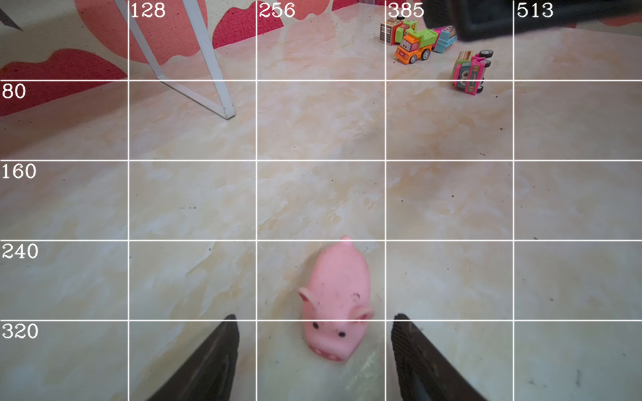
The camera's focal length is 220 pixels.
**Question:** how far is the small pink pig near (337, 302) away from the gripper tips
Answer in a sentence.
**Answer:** The small pink pig near (337, 302) lies roughly 1.3 cm from the fingertips.

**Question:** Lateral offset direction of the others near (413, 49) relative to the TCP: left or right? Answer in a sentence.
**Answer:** To bring the tool in line with the others near (413, 49), nudge it right.

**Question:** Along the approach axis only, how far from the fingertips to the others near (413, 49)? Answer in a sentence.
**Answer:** Depth-wise, along the approach, the others near (413, 49) lie in front of the fingers by 29.5 cm.

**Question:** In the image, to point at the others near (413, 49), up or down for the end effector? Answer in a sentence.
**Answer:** For the jaws to point directly at the others near (413, 49), the camera frame direction is up.

